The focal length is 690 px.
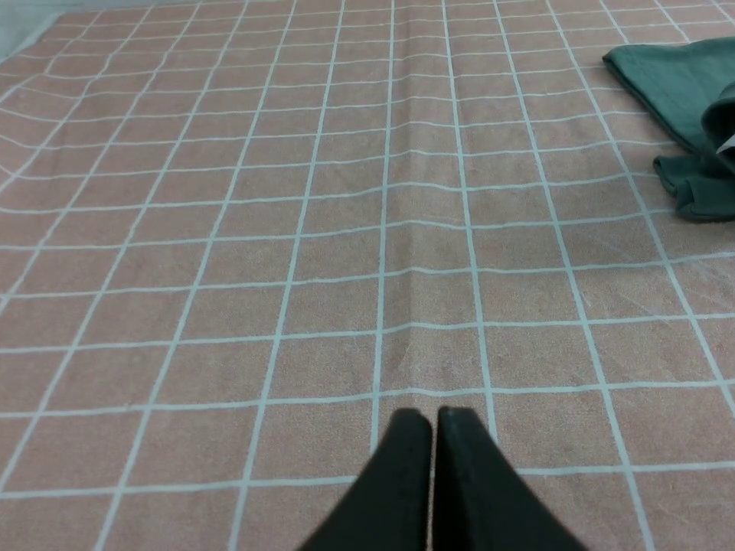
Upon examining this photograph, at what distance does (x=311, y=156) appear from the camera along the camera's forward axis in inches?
17.57

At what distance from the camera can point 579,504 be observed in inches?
9.35

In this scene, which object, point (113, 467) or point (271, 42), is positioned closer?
point (113, 467)

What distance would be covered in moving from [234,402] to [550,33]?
0.42 meters

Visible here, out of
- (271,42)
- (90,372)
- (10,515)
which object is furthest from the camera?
(271,42)

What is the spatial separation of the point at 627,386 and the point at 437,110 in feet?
0.86

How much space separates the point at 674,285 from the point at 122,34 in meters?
0.53

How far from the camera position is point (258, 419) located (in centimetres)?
28.4

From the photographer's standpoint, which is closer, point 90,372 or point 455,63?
point 90,372

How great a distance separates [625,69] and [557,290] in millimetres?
240

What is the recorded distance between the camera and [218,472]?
26.7 centimetres

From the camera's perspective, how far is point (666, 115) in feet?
1.41

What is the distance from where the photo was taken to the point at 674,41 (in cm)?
53.0

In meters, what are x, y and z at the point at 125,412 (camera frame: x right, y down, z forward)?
(-0.100, 0.057, 0.295)

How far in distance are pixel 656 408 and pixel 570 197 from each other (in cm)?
15.1

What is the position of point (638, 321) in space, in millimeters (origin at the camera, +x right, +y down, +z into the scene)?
(121, 20, 303)

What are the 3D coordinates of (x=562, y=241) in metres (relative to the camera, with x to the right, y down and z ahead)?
(0.101, -0.018, 0.352)

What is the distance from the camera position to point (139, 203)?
42.0cm

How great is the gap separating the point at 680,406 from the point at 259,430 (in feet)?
0.55

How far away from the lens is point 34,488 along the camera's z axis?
0.887 ft

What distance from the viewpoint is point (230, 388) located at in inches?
11.78

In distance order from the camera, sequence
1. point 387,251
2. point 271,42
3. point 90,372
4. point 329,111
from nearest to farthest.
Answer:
point 90,372 < point 387,251 < point 329,111 < point 271,42

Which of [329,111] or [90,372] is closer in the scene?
[90,372]
